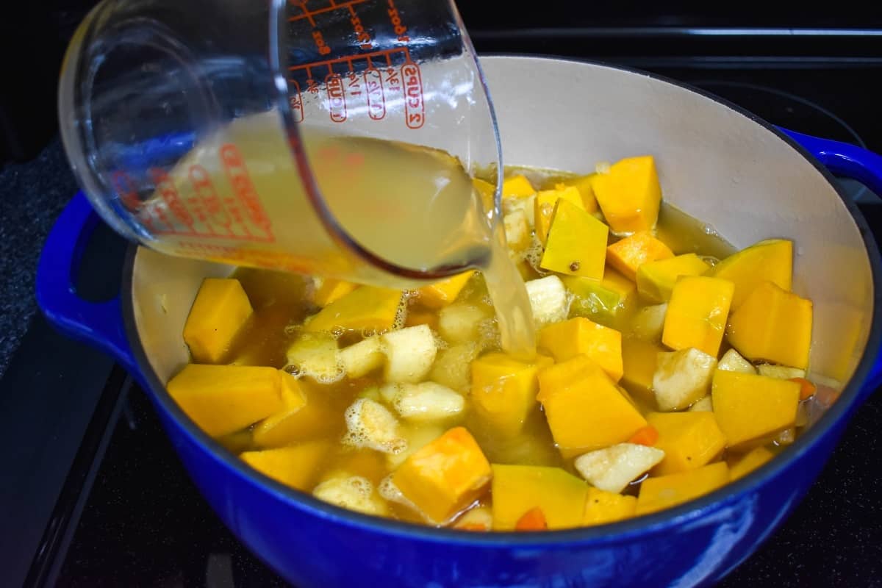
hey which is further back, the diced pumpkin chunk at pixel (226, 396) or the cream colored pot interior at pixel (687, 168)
cream colored pot interior
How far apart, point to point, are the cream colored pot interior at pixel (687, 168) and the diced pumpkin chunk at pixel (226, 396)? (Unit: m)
0.198
